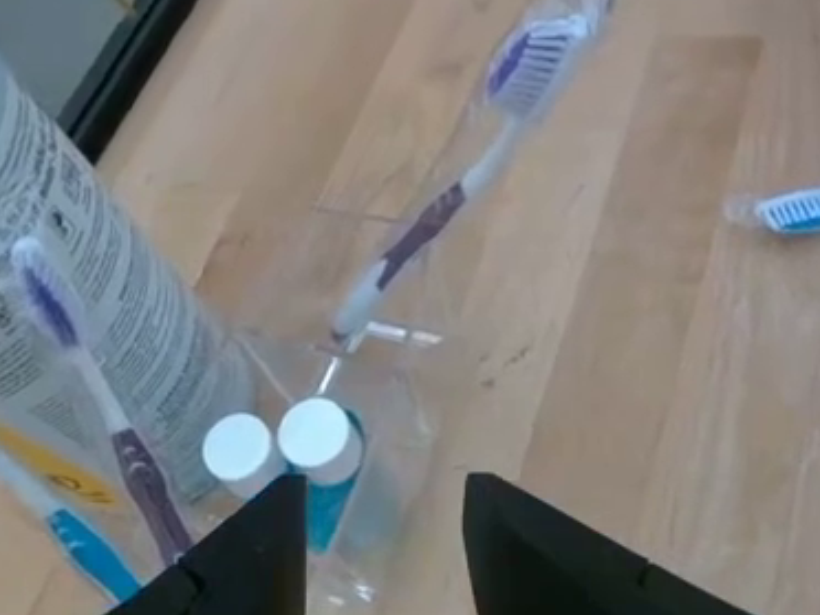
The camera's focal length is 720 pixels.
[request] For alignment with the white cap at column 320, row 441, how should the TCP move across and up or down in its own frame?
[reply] 0.9 centimetres to the left, 3.7 centimetres down
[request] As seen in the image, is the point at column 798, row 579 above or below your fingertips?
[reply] below
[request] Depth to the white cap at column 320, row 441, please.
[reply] 21.5 centimetres
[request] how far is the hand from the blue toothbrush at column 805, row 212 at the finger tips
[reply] 27.4 centimetres
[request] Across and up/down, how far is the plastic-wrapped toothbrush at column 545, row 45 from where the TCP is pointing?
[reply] 4.4 centimetres to the right, 7.1 centimetres up
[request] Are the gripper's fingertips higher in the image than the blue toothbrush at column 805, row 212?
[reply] no
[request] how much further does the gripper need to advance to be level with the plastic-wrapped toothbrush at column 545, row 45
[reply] 8.8 centimetres
